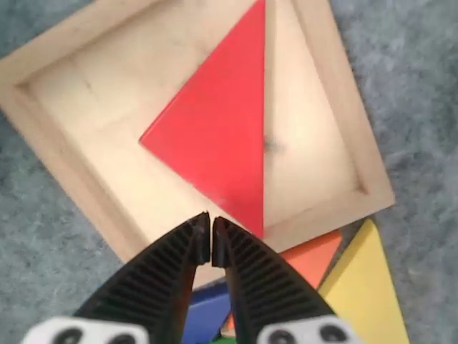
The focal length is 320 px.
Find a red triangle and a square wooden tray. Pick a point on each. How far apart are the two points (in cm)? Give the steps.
Red triangle: at (221, 143), depth ~ 12.9 cm
Square wooden tray: at (342, 108), depth ~ 12.3 cm
Offset in the image plane ~ 4.7 cm
Depth offset = 12.9 - 12.3 = 0.6 cm
Straight-line distance = sqrt(offset in the image plane**2 + depth offset**2) = sqrt(4.7**2 + 0.6**2) = 4.7 cm
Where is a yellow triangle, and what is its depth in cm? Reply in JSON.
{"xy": [366, 287], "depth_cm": 15.7}
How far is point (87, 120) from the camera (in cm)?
13.1
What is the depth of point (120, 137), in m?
0.13
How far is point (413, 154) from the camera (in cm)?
13.9
